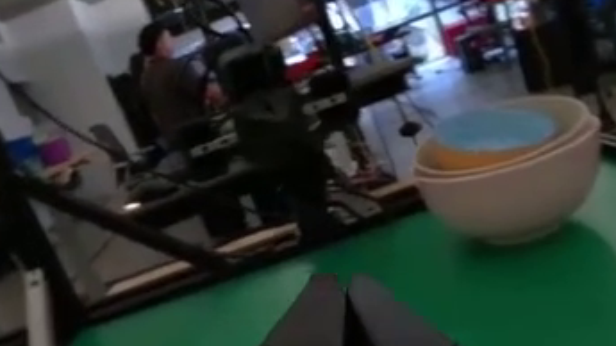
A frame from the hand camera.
camera distance difference pixel (370, 25) vs pixel (356, 327) (m): 4.37
pixel (506, 159) → pixel (579, 2) length (m): 3.62
farther from viewpoint pixel (506, 159) vs pixel (90, 4): pixel (90, 4)
